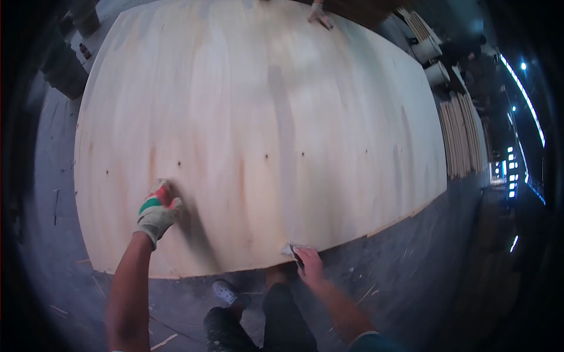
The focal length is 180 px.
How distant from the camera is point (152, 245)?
28.6 cm

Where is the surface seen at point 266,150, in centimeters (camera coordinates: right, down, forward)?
(-5.4, -6.5, 58.7)

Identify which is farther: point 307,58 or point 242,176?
point 307,58

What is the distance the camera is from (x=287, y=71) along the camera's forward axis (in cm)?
62.5

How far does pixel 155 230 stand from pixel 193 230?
193 mm

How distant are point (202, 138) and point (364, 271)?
5.888 ft

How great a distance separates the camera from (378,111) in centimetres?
80.4

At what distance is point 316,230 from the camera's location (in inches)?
24.84

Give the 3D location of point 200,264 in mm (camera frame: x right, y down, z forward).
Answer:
(-272, 310, 494)

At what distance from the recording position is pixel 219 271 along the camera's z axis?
515mm

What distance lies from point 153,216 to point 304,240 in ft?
1.607

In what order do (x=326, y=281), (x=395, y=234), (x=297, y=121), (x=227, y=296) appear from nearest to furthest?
(x=326, y=281) < (x=297, y=121) < (x=227, y=296) < (x=395, y=234)

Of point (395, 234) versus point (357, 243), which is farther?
point (395, 234)

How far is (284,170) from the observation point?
0.601 m

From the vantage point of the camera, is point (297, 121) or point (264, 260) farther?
point (297, 121)

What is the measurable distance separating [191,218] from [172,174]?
5.73 inches

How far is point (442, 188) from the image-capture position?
1.184 meters

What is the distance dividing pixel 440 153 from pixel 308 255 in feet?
4.957

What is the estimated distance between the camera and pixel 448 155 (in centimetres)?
244.3

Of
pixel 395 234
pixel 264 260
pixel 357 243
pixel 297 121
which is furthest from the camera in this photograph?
pixel 395 234

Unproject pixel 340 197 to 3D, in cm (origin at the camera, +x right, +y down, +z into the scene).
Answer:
(22.4, 10.7, 67.7)

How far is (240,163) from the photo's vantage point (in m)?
0.553

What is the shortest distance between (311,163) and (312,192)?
103 millimetres
